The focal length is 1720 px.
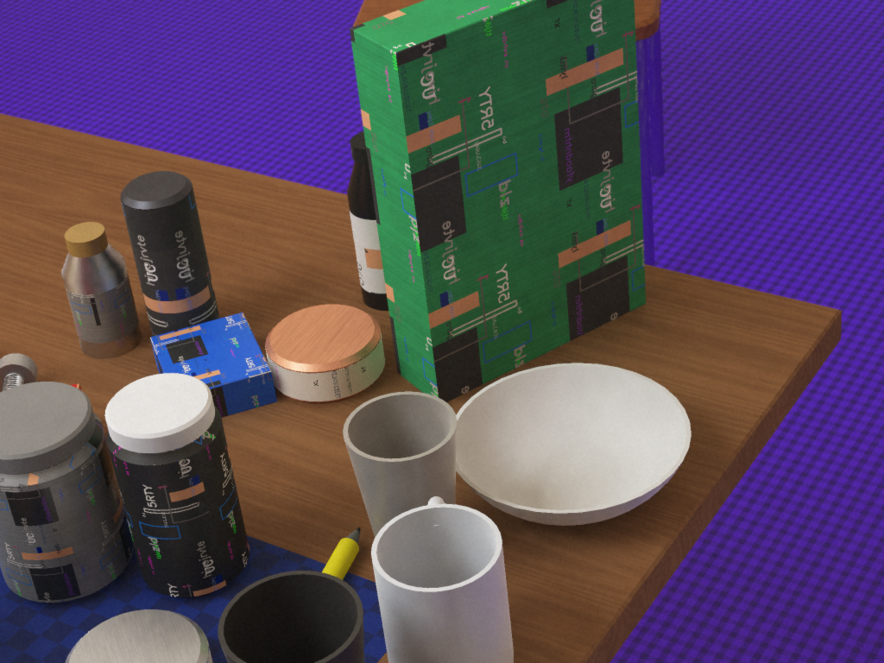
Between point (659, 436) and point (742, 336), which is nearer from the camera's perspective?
point (659, 436)

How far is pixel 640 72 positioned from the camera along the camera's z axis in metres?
2.44

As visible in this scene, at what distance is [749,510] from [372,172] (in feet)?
3.92

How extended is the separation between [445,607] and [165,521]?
0.20 metres

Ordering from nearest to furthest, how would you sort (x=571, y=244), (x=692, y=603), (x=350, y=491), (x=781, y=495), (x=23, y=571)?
(x=23, y=571)
(x=350, y=491)
(x=571, y=244)
(x=692, y=603)
(x=781, y=495)

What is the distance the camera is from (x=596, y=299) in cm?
127.4

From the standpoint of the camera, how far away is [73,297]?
1294 millimetres

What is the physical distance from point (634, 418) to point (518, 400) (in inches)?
3.17

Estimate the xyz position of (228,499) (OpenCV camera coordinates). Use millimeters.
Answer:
(-132, 103, 1062)

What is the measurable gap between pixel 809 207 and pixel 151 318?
174.3cm

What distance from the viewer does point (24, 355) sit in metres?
1.28

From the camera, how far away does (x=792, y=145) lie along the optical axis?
3.00 meters

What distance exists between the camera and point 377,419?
3.561ft

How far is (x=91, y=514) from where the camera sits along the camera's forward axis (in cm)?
106.4

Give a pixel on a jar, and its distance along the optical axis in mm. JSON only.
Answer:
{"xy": [58, 496], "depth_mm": 1043}

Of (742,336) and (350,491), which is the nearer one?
(350,491)

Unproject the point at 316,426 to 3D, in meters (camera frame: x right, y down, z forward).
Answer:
(-0.089, 0.067, 1.222)

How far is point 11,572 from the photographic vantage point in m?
1.08
